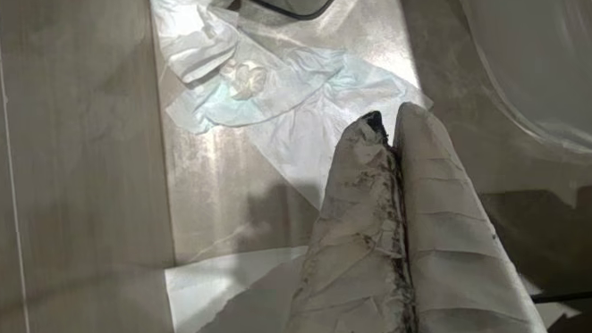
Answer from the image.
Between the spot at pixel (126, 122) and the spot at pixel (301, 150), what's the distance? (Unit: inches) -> About 7.3 in, straight-line.
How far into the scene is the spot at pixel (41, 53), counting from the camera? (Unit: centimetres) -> Approximately 43.5 cm.
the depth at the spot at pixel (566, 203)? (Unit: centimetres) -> About 61.6 cm from the camera.
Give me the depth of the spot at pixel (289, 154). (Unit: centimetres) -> I'd say 64.8 cm.
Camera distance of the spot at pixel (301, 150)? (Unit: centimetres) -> Around 64.5 cm.
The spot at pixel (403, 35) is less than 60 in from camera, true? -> Yes.
